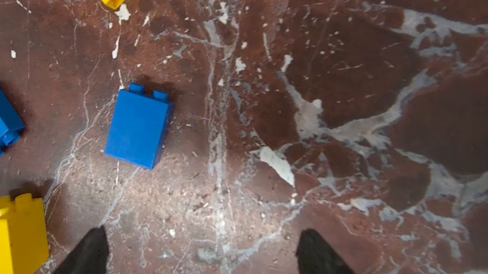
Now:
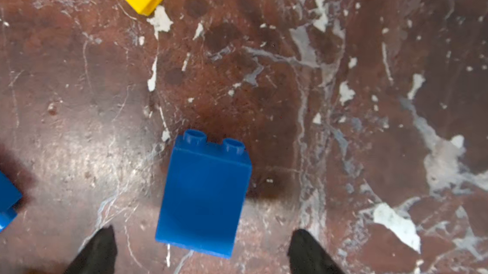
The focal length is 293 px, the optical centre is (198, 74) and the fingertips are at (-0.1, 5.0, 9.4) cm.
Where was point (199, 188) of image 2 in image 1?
[133, 118]
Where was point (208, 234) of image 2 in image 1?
[137, 150]
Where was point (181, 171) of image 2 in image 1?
[123, 106]
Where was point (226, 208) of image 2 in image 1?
[150, 133]
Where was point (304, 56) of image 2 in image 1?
[212, 39]
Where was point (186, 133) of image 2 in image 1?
[131, 84]
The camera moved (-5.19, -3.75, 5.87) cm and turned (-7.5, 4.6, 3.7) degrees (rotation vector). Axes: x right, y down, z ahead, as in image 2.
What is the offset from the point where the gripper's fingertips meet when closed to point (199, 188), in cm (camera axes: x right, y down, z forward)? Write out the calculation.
Same point in image 1: (133, 118)
Lens distortion: small
Without the rotation = (133, 118) rotated by (7.5, -4.6, -3.7) degrees = (111, 85)
Parallax in y = 85 − 188 = -103 px
Pixels from centre = 85 − 74 = 11 px
Depth = (focal length × move down − pixels from centre × move ahead) ÷ parallax = (293 × (-3.75) − 11 × 5.87) ÷ (-103) = (-1098.75 − 64.57) ÷ (-103) = -1163.32 ÷ (-103) = 11.3 cm
Right of the camera ≈ 0.0 cm
Down from the camera ≈ 4.1 cm
Offset = (right, down, depth) − fingertips = (0.0, 4.1, 11.3) − (-0.1, 5.0, 9.4) = (0.1, -0.9, 1.9) cm
Between the fingers? no
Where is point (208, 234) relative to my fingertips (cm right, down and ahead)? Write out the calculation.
Same point in image 1: (137, 150)
Lens distortion: small
Without the rotation = (137, 150) rotated by (7.5, -4.6, -3.7) degrees = (118, 116)
Parallax in y = 116 − 234 = -118 px
Pixels from centre = 116 − 74 = 42 px
Depth = (focal length × move down − pixels from centre × move ahead) ÷ parallax = (293 × (-3.75) − 42 × 5.87) ÷ (-118) = (-1098.75 − 246.54) ÷ (-118) = -1345.29 ÷ (-118) = 11.4 cm
Right of the camera ≈ 0.4 cm
Down from the camera ≈ 5.8 cm
Offset = (right, down, depth) − fingertips = (0.4, 5.8, 11.4) − (-0.1, 5.0, 9.4) = (0.5, 0.8, 2.0) cm
Between the fingers? maybe
